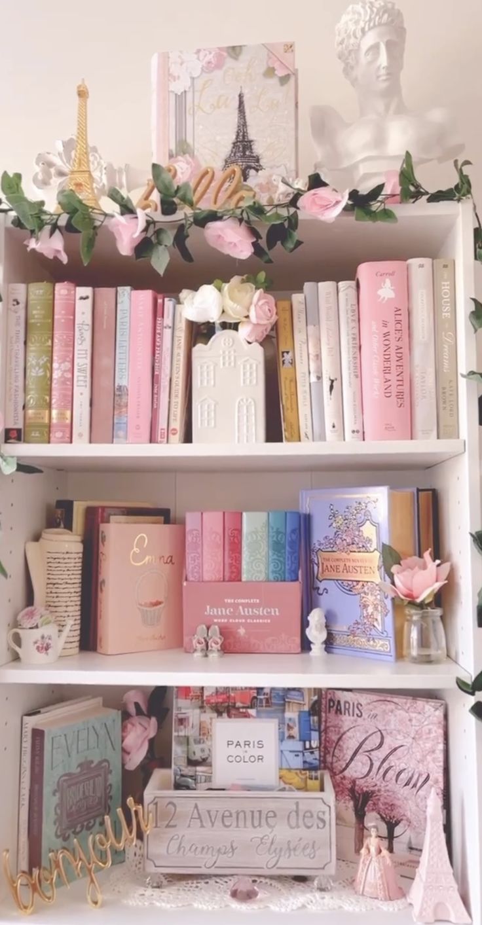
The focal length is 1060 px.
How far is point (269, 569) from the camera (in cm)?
147.1
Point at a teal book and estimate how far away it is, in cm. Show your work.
Pixel: (73, 781)
Edges: (47, 865), (92, 707)
Size in the image = √((92 - 47)² + (865 - 707)²) = 164 px
Physical size ≈ 22.2 cm
Distance = focal length × physical size / size in the image = 1060 × 22.2 / 164 = 143.5 cm
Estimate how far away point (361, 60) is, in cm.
145.5
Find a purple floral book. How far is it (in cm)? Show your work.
Pixel: (348, 569)
Edges: (335, 489), (361, 654)
Size in the image = √((361 - 335)² + (654 - 489)²) = 167 px
Physical size ≈ 22.9 cm
Distance = focal length × physical size / size in the image = 1060 × 22.9 / 167 = 145.4 cm
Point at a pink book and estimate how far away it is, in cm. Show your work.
Pixel: (385, 351)
Edges: (381, 262), (387, 439)
Size in the image = √((387 - 381)² + (439 - 262)²) = 177 px
Physical size ≈ 22.5 cm
Distance = focal length × physical size / size in the image = 1060 × 22.5 / 177 = 134.7 cm
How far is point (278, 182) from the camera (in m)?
1.38
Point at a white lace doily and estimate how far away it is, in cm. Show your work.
Pixel: (219, 890)
Edges: (108, 882), (405, 901)
Size in the image = √((405 - 108)² + (901 - 882)²) = 298 px
Physical size ≈ 38.2 cm
Distance = focal length × physical size / size in the image = 1060 × 38.2 / 298 = 135.9 cm
